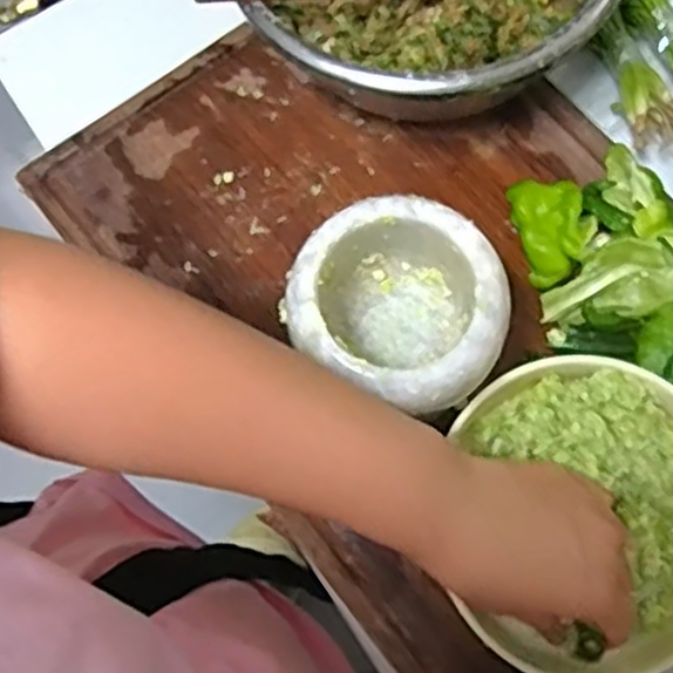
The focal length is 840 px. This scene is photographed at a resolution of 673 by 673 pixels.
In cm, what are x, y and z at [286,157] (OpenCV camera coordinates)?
(-3.1, -11.4, 53.4)

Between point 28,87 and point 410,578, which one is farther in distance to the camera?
point 28,87

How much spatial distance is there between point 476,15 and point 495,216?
124 mm

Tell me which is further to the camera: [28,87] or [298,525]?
[28,87]

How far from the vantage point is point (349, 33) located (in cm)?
50.3

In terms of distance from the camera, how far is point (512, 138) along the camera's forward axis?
20.45 inches

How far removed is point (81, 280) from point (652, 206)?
1.027ft

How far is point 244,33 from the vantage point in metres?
0.563

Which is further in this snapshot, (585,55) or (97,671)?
(585,55)

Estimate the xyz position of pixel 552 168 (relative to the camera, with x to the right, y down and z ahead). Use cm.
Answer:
(13.6, -10.6, 51.0)

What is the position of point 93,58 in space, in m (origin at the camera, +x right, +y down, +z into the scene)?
(-0.188, -0.218, 0.665)

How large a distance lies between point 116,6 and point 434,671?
0.518m

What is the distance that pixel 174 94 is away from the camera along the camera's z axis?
55.8cm

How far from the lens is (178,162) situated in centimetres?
54.1

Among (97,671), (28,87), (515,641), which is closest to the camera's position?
(97,671)

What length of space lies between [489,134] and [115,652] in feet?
1.254

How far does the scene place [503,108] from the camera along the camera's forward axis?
526 millimetres

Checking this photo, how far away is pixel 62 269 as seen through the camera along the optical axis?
1.023 feet

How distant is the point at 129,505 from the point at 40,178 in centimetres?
21.6

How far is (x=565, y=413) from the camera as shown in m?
0.418

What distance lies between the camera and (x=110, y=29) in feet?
2.151

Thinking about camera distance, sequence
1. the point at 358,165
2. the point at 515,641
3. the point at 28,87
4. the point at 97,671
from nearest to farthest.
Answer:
the point at 97,671
the point at 515,641
the point at 358,165
the point at 28,87

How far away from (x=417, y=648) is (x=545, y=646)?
0.076 meters
